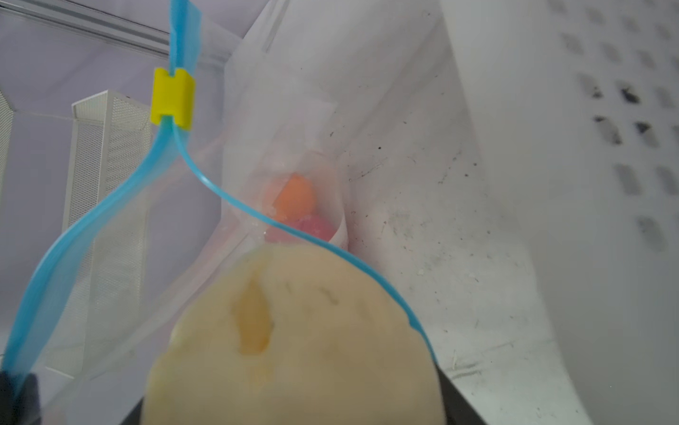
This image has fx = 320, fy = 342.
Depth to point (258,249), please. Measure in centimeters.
It's roughly 8.2 centimeters from the lens.
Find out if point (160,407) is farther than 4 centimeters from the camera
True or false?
True
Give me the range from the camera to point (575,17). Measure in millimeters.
Around 81 millimeters.
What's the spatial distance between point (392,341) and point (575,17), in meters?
They're about 0.083 meters apart.
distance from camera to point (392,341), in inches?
2.8 inches from the camera.
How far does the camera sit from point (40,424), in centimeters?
Roughly 7.9 centimeters.
